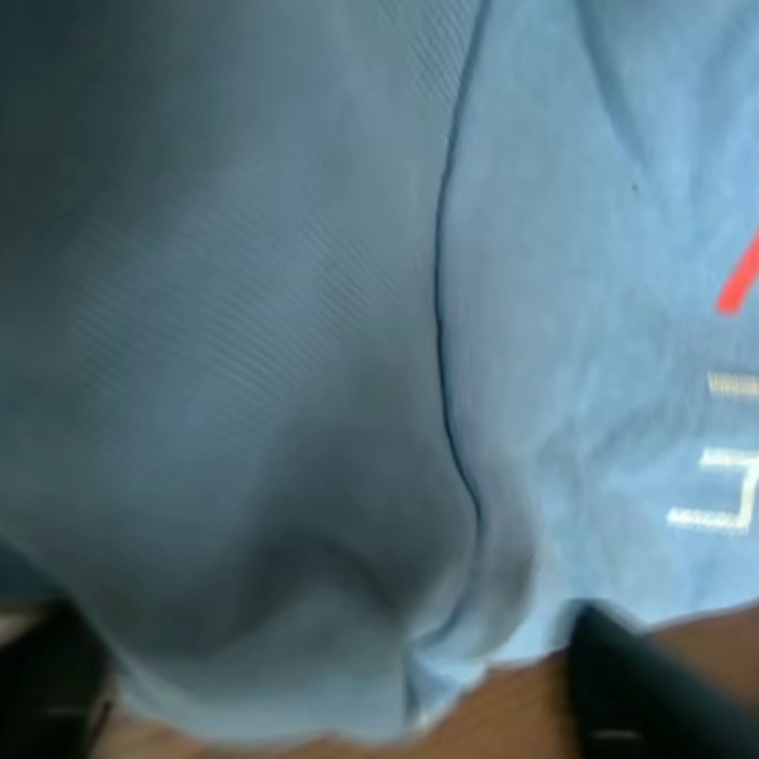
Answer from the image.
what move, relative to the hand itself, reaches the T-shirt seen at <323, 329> 0.001 m left, then 0.040 m up, then 0.008 m forward.
